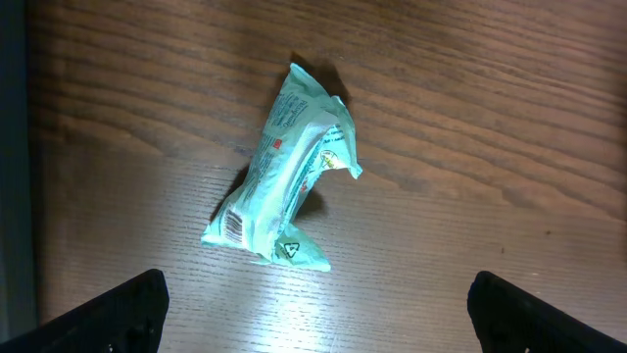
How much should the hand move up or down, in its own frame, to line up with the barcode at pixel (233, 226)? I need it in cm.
Down 3.4 centimetres

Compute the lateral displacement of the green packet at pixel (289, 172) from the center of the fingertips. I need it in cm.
Left 1.4 centimetres

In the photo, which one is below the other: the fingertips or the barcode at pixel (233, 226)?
The fingertips

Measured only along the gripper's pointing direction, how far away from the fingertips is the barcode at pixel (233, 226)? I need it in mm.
81 millimetres

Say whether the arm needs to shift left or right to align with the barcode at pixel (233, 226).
Left

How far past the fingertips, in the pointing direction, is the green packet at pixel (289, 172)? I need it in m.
0.082 metres

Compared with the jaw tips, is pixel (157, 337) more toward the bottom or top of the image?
Bottom

